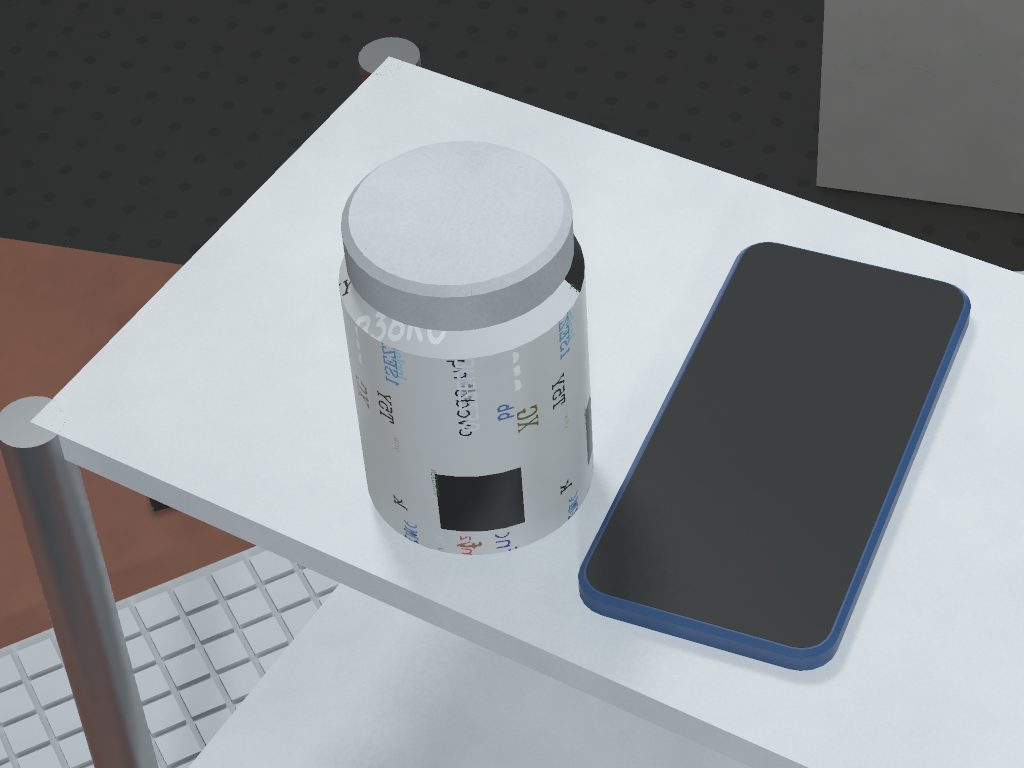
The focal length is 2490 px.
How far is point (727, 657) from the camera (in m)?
0.623
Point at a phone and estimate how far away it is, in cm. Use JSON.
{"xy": [778, 456], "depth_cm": 65.8}
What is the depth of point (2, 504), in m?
1.216
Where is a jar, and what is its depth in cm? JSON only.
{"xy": [468, 346], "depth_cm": 59.1}
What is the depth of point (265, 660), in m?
1.118
